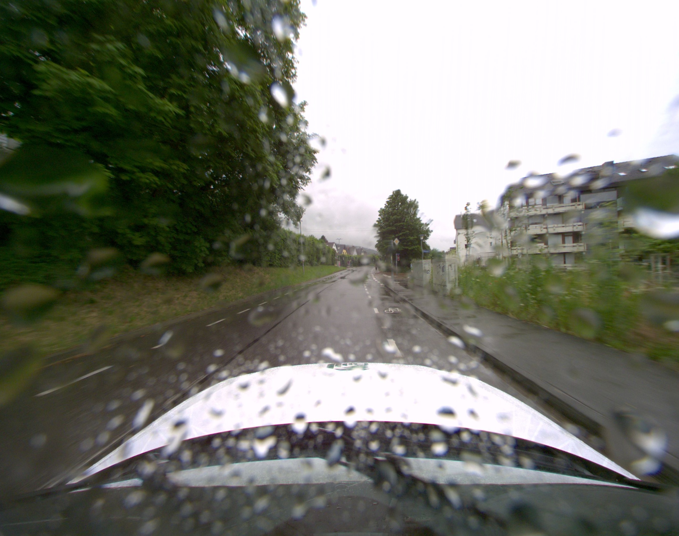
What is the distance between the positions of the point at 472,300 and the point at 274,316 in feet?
22.2

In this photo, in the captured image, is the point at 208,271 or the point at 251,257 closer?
the point at 208,271

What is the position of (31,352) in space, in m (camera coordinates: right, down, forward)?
(-5.70, 1.54, 4.63)

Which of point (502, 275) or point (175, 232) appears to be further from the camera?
point (175, 232)

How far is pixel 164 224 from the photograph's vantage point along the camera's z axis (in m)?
8.44

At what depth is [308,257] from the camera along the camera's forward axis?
4100cm

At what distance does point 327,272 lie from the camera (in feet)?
134

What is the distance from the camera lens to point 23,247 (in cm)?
640

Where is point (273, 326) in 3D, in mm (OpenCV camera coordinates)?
(-1808, 1512, 6468)

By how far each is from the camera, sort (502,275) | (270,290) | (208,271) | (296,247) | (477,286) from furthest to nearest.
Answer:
(296,247) > (270,290) > (208,271) > (477,286) > (502,275)

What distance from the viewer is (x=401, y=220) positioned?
42013 mm

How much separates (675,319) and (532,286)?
106 inches

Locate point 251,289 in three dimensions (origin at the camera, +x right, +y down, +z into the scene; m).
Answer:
(-5.49, 1.32, 15.06)

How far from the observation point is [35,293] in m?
6.19

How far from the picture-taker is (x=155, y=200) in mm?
8814

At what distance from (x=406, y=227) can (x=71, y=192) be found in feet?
146

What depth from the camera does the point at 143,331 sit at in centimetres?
677

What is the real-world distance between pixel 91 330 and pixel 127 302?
7.92 feet

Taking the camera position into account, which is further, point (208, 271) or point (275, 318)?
point (208, 271)

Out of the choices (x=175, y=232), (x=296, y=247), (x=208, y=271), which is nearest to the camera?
(x=175, y=232)

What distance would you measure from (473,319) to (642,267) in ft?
11.0

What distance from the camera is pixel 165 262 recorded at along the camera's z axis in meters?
11.8

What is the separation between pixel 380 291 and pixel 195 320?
9.33 meters
